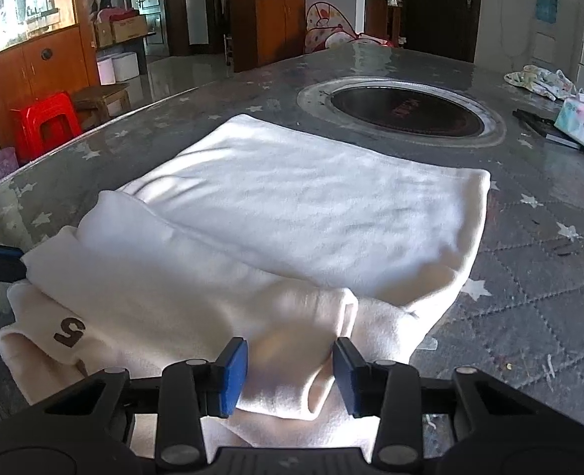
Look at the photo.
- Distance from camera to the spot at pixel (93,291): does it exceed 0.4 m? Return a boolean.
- false
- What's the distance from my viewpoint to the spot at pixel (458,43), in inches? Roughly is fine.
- ~145 in
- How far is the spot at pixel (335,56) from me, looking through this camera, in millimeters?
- ~821 mm
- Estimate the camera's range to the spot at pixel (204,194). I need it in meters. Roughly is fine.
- ~0.30 m
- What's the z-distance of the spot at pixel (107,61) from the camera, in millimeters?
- ~3229 mm
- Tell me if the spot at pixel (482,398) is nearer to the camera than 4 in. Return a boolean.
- true
